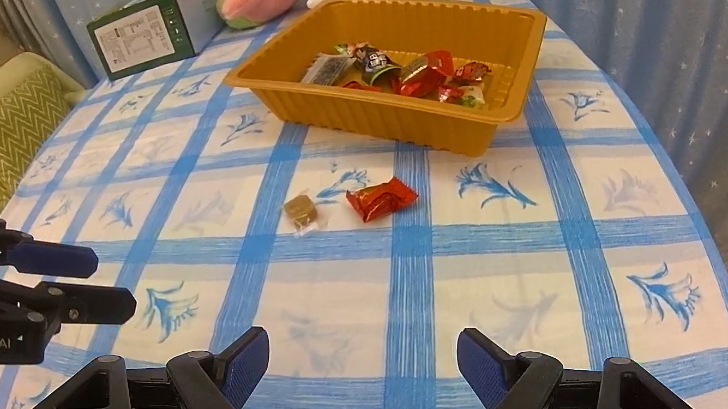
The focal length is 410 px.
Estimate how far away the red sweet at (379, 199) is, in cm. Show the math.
Real size ~ 4.8 cm
Edges: (353, 208), (413, 189)
Size in pixels = sqrt((413 - 353)**2 + (208 - 189)**2) = 63 px
Depth = focal length * real size / size in pixels = 410 * 4.8 / 63 = 31.2 cm
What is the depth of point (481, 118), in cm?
25.8
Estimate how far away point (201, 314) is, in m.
0.271
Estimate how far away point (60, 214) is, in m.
0.388
